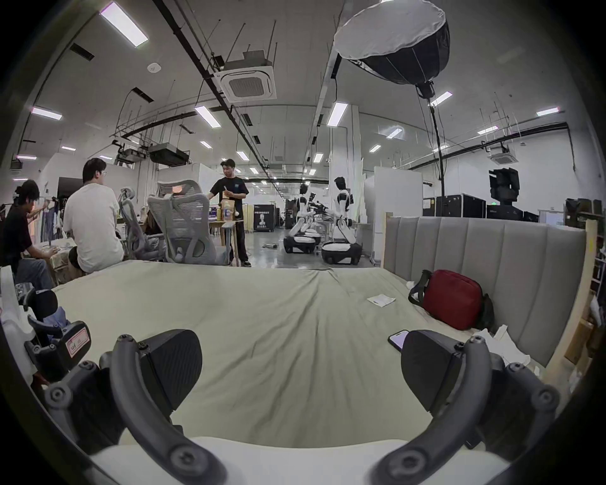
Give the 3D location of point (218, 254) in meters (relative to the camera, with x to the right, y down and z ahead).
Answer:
(-0.683, 0.094, 1.348)

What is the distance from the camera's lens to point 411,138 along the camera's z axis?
5.781 meters

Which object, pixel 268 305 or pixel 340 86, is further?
pixel 340 86

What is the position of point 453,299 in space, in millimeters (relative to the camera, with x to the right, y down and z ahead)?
(485, 184, 428)

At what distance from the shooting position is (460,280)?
0.431m

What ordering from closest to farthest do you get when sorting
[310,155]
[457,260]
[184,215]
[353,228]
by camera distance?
1. [457,260]
2. [184,215]
3. [353,228]
4. [310,155]

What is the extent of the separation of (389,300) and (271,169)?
800.0 cm

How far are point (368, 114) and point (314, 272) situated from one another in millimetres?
7060

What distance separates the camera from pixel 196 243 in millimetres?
1172

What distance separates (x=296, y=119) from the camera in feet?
18.729

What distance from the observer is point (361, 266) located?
9.785ft

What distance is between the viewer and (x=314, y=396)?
254 mm

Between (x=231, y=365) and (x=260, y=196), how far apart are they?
7.610 meters

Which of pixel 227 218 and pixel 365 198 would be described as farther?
pixel 365 198

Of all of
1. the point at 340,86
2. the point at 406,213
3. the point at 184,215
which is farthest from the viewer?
the point at 340,86

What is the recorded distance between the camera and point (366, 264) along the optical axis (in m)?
3.071

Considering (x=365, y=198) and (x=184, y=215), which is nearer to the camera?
(x=184, y=215)

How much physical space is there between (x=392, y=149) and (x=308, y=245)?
226.93 inches

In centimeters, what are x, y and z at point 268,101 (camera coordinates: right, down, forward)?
(-114.1, -468.4, 470.2)

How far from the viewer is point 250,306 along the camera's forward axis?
599 mm

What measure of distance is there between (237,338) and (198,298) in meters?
0.306

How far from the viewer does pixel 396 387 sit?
252mm

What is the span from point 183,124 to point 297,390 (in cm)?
820.6
